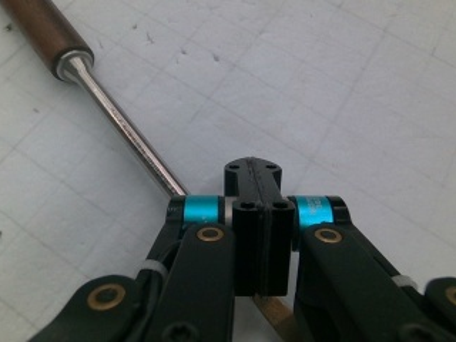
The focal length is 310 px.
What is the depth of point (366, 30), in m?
0.14
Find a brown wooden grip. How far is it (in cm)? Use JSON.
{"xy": [54, 39], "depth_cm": 11.5}
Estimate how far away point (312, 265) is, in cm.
6.3
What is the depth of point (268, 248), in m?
0.07
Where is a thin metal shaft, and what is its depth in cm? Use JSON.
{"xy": [76, 67], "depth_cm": 11.6}
